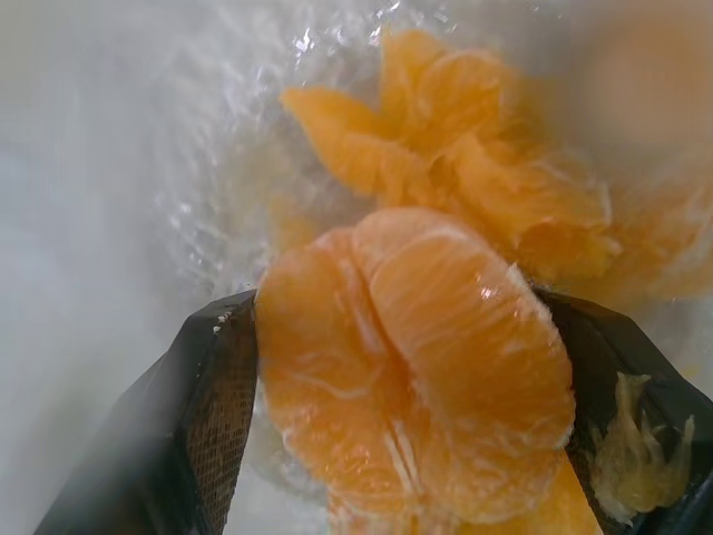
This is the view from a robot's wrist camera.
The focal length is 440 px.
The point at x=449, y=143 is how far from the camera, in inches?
3.6 in.
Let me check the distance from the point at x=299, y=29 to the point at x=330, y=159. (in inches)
1.6 in.
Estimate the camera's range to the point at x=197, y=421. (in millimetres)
62 mm.
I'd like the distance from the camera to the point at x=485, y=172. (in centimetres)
8.6 cm.
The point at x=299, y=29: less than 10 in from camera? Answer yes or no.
Yes.
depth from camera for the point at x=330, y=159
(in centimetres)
10.0 cm.
